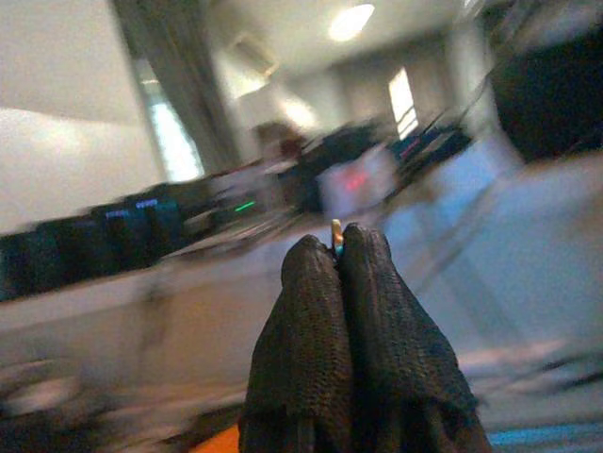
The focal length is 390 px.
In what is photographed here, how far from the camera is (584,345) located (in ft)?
1.314

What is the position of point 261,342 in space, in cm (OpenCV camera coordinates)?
(-0.7, 2.0, 6.7)

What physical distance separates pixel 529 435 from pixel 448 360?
400 mm

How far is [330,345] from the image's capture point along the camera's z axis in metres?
0.060

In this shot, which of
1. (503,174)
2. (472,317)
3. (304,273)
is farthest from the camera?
(472,317)

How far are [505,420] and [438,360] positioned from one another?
41.5 centimetres

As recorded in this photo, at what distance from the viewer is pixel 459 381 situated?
6.0 centimetres

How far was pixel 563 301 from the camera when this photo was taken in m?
0.399

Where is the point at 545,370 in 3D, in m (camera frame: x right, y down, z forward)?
(0.259, 0.154, 0.405)

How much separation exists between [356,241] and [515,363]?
42.4 cm

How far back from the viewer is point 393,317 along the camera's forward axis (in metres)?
0.064

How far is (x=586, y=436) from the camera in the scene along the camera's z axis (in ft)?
1.143

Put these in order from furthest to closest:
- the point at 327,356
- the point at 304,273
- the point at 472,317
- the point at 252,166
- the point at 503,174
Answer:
the point at 252,166
the point at 472,317
the point at 503,174
the point at 304,273
the point at 327,356

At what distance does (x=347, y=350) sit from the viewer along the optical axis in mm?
62

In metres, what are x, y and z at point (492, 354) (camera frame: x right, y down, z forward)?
(0.211, 0.143, 0.425)

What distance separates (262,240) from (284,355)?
1.244ft

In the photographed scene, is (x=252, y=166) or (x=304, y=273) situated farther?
(x=252, y=166)

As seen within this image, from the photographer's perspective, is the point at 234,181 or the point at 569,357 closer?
the point at 569,357

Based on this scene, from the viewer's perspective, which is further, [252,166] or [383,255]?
[252,166]

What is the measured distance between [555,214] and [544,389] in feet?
0.610

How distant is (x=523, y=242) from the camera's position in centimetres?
39.5

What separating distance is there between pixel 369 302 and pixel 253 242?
370 millimetres

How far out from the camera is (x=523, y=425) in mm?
376
